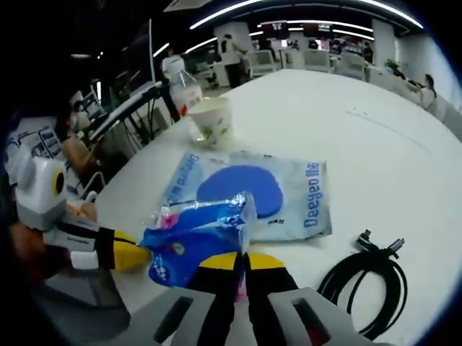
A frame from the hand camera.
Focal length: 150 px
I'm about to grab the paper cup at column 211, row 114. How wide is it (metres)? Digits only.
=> 0.060
